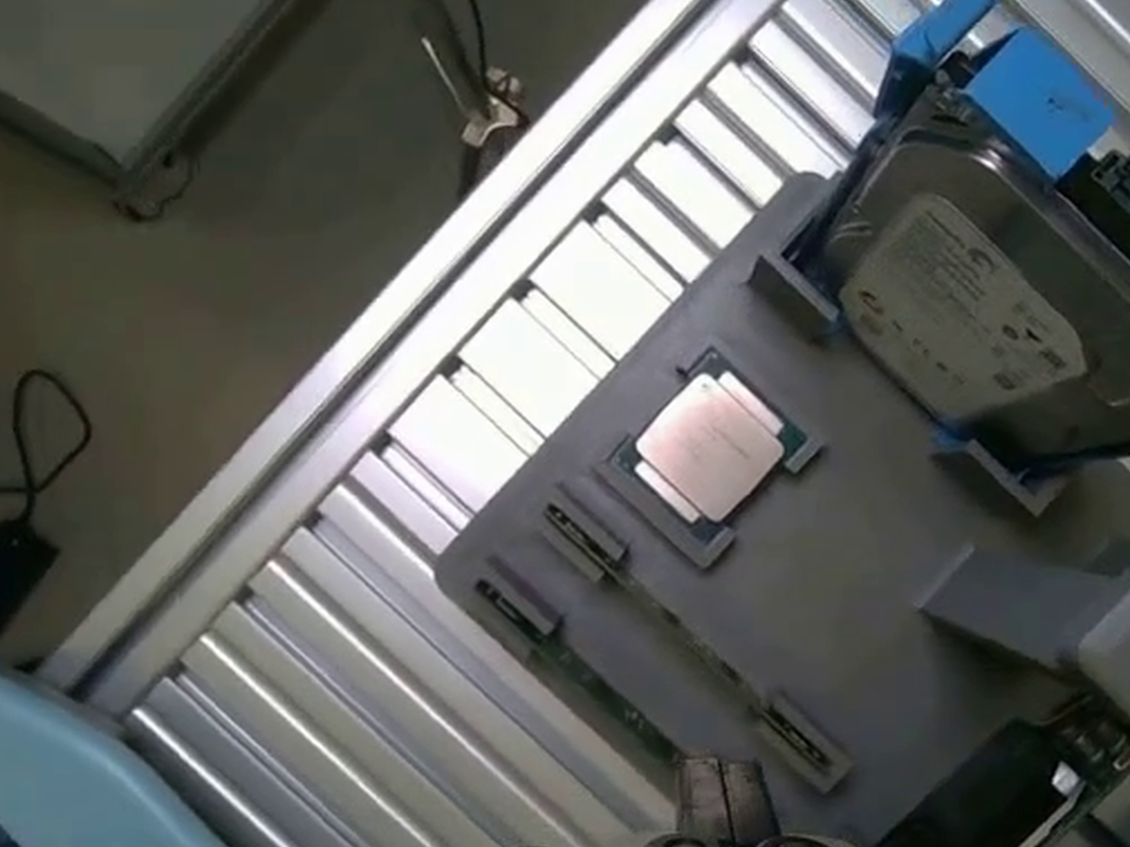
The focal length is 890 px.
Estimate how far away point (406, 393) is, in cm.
33.6
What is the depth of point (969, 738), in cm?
33.1
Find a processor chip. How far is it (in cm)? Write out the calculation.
Location: (714, 442)
Edge pixels: (664, 498), (757, 398)
Apparent span = sqrt((757 - 664)^2 + (498 - 398)^2) = 137 px
Real span ≈ 4.9 cm
Distance = focal length * real span / apparent span = 890 * 4.9 / 137 = 31.8 cm
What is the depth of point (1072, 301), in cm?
19.6
